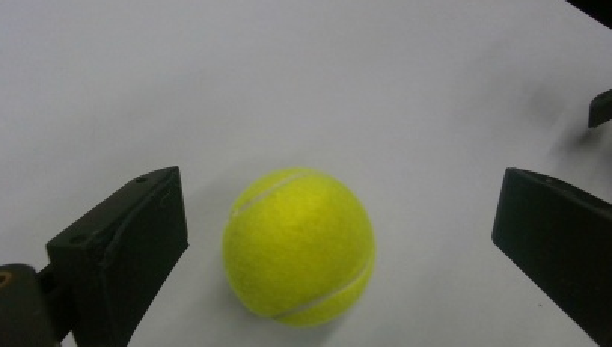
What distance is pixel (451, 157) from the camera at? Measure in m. Looks like 0.235 meters.
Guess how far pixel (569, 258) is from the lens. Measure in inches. It's roughly 2.9 inches from the lens.
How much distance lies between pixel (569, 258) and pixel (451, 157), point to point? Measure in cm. It comes to 16.9 centimeters.
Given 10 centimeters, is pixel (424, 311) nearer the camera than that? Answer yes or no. No
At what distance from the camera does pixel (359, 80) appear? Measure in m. 0.250 meters.
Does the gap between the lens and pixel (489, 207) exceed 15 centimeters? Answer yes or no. Yes
